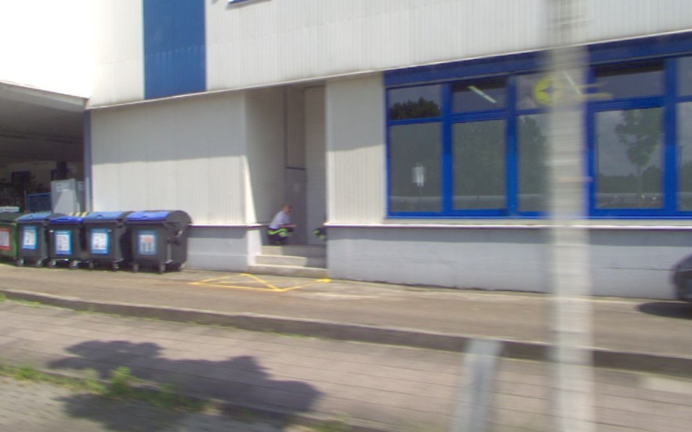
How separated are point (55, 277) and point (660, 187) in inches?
476

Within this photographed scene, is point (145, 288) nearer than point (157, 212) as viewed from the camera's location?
Yes

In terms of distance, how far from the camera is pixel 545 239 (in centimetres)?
1144

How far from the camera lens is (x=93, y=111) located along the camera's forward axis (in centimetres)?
1630

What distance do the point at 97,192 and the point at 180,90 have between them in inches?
160

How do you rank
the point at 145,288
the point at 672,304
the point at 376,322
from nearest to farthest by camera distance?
the point at 376,322
the point at 672,304
the point at 145,288

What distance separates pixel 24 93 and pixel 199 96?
4275 millimetres

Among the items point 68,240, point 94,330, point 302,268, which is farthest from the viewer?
point 68,240

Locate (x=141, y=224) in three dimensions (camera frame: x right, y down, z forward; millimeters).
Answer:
(-4825, 185, 14017)

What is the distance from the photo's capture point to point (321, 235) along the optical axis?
13985 millimetres

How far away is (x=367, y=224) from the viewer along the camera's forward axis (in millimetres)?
12914

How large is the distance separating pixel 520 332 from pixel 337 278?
233 inches

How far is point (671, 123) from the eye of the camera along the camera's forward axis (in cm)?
1073

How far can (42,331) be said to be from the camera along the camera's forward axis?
260 inches

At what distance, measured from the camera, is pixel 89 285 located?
1181 cm

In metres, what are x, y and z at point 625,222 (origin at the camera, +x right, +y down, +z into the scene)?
(4.66, 0.10, 10.97)

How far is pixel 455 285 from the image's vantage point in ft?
39.8

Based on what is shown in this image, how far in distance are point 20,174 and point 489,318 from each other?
40.4 m

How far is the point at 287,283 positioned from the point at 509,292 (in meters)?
4.23

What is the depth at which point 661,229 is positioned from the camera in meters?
10.7

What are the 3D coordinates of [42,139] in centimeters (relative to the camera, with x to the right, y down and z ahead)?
(-1226, -299, 2349)

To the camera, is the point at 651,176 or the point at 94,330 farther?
the point at 651,176

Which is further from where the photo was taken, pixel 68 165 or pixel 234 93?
pixel 68 165
